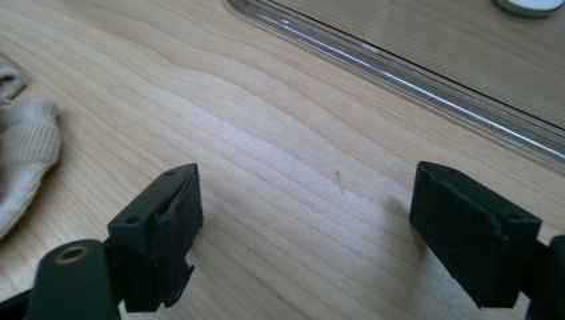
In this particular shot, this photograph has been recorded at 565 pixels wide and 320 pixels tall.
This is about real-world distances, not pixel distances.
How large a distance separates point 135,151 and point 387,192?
100 mm

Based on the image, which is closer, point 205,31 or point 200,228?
point 200,228

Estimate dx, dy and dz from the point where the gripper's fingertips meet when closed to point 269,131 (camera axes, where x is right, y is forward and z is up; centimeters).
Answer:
(-1.4, 0.9, 1.8)

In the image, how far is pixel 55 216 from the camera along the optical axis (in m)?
0.104

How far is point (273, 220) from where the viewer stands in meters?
0.103

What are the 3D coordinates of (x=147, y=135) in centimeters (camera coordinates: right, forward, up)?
(-5.6, 12.1, 1.0)

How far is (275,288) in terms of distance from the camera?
0.302 feet

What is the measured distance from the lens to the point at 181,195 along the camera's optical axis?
0.240 ft

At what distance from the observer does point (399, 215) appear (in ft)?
0.342

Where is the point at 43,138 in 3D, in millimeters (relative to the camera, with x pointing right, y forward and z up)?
(-93, 112, 8)

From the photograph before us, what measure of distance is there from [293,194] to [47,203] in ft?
0.299

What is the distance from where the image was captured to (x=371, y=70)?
0.454 feet

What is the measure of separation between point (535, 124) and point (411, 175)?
0.062 meters

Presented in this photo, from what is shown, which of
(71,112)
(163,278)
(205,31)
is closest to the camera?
(163,278)

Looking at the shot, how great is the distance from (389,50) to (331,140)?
0.064 m

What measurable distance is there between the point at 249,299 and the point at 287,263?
1.6 centimetres

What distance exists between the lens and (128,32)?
15.3 cm

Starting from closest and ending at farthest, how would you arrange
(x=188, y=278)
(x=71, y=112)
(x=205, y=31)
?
(x=188, y=278)
(x=71, y=112)
(x=205, y=31)

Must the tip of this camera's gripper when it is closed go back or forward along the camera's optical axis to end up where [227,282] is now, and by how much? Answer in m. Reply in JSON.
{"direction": "back", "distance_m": 0.019}

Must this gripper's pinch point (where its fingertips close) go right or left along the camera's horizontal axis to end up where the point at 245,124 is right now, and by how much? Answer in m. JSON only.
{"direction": "left", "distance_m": 0.024}

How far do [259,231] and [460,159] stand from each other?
0.085 meters

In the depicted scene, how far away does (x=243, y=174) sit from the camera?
4.40 inches

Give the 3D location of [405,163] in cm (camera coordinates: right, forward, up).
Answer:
(4.9, 11.4, -0.1)

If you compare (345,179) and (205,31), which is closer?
(345,179)

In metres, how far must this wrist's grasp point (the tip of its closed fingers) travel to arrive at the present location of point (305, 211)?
0.014

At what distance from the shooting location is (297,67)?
0.459ft

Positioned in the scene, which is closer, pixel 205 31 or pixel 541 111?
pixel 541 111
